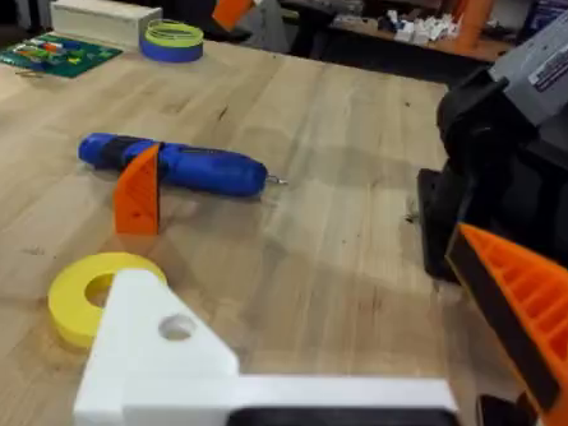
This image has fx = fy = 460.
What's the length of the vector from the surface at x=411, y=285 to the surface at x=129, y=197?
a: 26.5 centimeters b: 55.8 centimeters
a
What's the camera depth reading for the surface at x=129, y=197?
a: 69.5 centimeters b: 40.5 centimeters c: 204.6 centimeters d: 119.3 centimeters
b
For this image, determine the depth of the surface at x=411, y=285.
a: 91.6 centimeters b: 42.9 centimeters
b
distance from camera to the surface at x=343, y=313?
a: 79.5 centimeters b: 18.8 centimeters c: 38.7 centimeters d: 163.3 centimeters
c
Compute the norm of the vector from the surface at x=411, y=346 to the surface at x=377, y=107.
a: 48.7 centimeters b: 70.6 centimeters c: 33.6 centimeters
a
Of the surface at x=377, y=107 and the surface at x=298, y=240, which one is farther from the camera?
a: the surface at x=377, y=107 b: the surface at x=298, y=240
a
